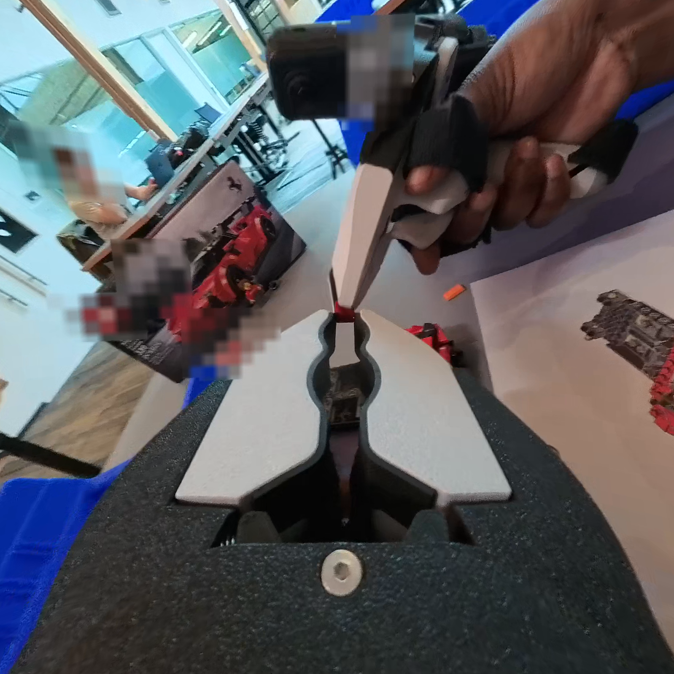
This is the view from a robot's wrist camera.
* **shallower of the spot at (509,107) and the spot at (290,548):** The spot at (290,548).
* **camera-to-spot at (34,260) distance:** 416.6 cm.
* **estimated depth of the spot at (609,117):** 15.2 cm.
